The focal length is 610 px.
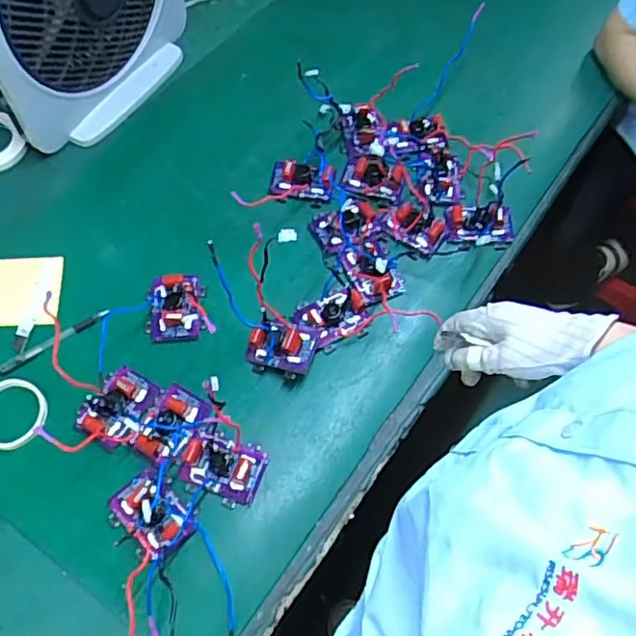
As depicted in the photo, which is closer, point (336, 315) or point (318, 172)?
point (336, 315)

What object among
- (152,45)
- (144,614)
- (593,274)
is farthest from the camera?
(593,274)

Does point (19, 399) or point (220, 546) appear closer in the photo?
point (220, 546)

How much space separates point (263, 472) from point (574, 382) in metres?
0.465

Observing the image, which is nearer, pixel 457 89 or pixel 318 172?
pixel 318 172

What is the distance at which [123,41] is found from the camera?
99.7 cm

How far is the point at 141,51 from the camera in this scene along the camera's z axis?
41.07 inches

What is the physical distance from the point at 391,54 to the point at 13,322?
2.660 feet

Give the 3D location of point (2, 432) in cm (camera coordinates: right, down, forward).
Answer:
(-39.9, 14.4, 77.5)

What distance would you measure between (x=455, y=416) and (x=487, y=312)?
36.64 inches

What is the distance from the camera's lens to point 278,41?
1.150 metres

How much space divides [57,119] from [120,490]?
0.591 m

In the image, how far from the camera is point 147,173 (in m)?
0.995

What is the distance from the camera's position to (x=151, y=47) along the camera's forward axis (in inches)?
41.67

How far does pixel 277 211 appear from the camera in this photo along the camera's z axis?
0.945 meters

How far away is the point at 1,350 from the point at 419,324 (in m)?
0.571

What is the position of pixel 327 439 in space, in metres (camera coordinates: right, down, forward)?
(0.012, 0.157, 0.789)

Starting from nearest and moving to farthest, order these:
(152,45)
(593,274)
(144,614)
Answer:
(144,614) → (152,45) → (593,274)

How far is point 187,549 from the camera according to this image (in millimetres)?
708

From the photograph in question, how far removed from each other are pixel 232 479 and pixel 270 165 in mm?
525

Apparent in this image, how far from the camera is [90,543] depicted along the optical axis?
724 millimetres

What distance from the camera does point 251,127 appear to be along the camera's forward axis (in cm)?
103.0

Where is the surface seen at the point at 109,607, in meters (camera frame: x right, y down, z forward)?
(-0.237, 0.330, 0.698)
